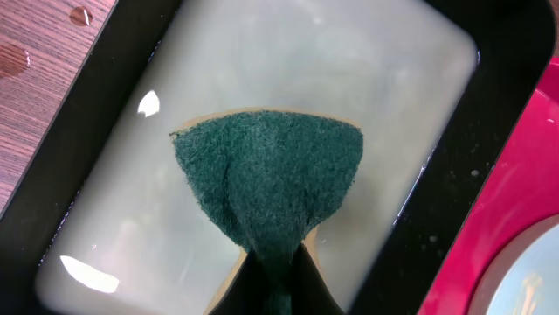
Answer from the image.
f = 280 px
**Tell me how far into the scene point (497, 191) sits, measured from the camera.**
approx. 7.5 inches

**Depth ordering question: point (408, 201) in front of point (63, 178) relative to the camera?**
no

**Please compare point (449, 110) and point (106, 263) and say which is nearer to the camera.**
point (106, 263)

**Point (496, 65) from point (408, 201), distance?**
approx. 3.8 inches

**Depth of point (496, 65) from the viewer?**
approx. 6.5 inches

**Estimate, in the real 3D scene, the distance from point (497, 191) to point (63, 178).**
approx. 10.1 inches

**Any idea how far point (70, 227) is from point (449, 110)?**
approx. 9.1 inches

